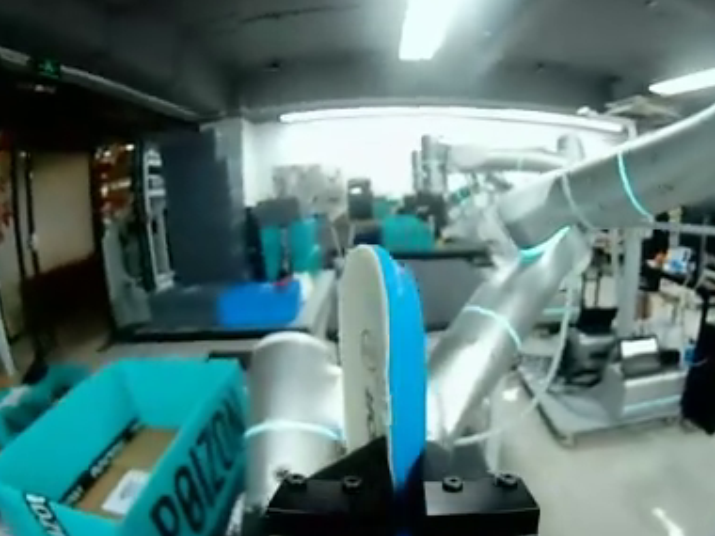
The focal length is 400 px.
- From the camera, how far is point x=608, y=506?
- 1105 mm
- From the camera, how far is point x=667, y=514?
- 953 mm
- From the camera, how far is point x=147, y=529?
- 312 mm
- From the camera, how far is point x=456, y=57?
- 3999 mm
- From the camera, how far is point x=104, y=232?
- 3507 mm
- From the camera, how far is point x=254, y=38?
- 3649 mm
